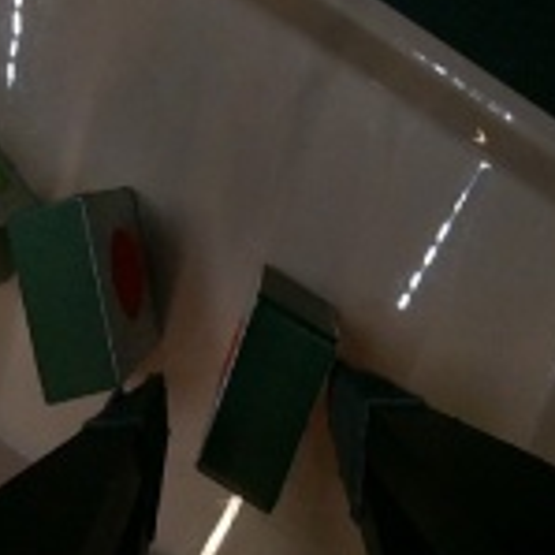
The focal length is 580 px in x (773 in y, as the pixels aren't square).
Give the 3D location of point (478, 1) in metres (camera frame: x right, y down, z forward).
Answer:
(0.048, -0.049, 0.147)

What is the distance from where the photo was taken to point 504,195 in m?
0.15

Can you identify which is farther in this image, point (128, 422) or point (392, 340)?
point (392, 340)

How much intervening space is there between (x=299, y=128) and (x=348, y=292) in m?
0.03

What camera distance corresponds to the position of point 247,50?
0.15 m

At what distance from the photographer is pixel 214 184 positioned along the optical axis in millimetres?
154

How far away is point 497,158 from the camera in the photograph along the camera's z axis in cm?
14.8

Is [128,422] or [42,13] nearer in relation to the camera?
[128,422]

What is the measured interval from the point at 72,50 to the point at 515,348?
12.9 cm

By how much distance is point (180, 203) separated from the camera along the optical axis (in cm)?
15.5

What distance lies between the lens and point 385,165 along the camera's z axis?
0.15m

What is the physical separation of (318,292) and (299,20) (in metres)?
0.05

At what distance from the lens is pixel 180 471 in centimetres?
16.5

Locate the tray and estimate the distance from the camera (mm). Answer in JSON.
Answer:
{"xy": [355, 113], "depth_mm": 150}

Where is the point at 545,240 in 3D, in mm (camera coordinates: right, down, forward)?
(66, -7, 151)

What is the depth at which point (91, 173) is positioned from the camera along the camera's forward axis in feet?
0.51

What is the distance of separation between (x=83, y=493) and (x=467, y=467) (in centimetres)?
6.0

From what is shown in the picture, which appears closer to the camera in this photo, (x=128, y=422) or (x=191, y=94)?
(x=128, y=422)
